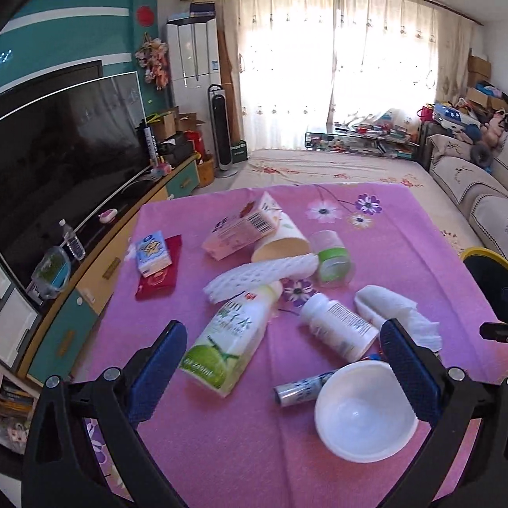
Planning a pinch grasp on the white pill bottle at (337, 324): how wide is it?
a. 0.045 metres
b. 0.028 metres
a
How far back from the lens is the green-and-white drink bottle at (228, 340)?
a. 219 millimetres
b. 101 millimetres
a
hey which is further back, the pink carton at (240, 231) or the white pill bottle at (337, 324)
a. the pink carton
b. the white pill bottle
a
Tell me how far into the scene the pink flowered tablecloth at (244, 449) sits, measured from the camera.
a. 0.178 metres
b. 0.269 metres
a
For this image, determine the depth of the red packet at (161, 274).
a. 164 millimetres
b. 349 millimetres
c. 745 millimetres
b
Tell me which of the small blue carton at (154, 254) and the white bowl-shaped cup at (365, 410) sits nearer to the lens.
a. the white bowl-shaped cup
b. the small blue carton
a
